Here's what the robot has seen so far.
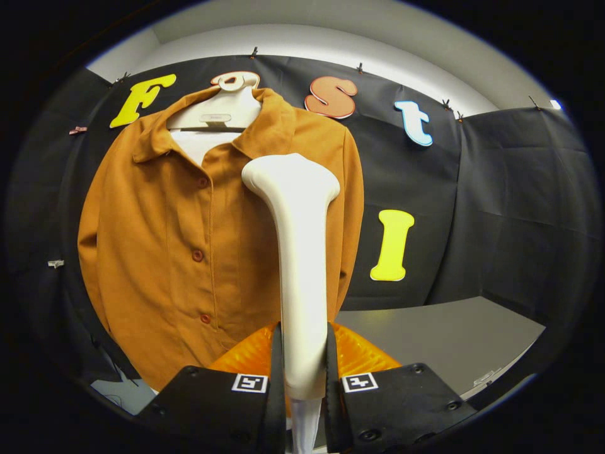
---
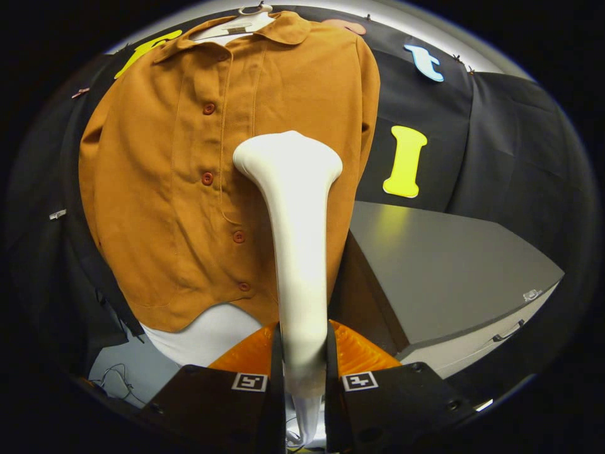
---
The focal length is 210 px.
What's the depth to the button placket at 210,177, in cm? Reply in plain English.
I'd estimate 20.4 cm.
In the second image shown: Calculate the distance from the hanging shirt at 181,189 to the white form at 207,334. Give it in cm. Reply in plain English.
approx 24.4 cm
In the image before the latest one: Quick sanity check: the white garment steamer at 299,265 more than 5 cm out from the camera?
yes
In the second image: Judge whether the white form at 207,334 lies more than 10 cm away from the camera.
yes
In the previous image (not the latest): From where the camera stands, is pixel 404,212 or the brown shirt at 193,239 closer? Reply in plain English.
The closer one is the brown shirt at 193,239.
